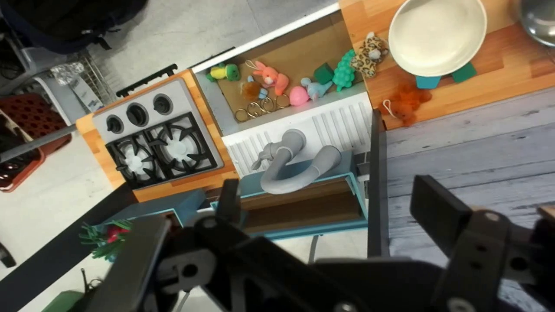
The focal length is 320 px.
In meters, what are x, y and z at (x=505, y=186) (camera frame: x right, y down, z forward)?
(0.240, 0.032, 0.333)

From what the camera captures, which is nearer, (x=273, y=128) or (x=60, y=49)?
(x=273, y=128)

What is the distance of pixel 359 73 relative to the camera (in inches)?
25.04

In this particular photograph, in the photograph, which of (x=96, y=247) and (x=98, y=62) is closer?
(x=96, y=247)

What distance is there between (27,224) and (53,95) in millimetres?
1519

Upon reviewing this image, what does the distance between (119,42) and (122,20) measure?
14.5 cm

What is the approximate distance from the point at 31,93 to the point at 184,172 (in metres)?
1.19

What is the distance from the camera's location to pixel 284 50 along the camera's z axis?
67.4 centimetres

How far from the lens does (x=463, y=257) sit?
88 millimetres

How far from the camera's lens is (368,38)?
0.52 m

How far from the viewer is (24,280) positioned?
0.61 m

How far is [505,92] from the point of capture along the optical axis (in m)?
0.50

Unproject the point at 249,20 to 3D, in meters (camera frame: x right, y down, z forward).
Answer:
(-0.101, -0.499, 1.166)

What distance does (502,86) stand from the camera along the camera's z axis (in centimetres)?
50.1

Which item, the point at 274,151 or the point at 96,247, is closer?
the point at 274,151

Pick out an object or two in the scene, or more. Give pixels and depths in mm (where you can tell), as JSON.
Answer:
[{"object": "bumpy green toy", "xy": [345, 71]}, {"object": "coral plush", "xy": [272, 77], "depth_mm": 687}, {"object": "spotted plush", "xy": [367, 60], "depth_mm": 529}, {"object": "white pot", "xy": [436, 37], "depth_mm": 493}, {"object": "tiger plush toy", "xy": [406, 102], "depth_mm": 531}, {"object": "green block", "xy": [464, 72], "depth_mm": 484}]

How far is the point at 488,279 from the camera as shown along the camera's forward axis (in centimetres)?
7.9

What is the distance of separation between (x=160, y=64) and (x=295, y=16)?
62.5 cm
